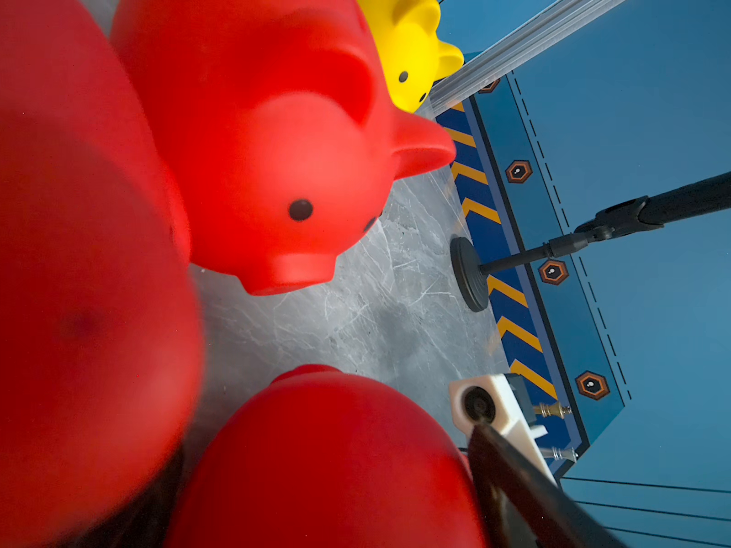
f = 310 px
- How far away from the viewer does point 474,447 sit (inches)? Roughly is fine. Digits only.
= 4
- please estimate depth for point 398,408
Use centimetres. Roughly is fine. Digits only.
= 9
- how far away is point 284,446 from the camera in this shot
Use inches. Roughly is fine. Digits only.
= 3
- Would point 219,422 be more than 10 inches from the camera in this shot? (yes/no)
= no
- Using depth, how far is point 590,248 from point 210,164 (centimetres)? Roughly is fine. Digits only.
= 69
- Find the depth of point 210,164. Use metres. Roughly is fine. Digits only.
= 0.08
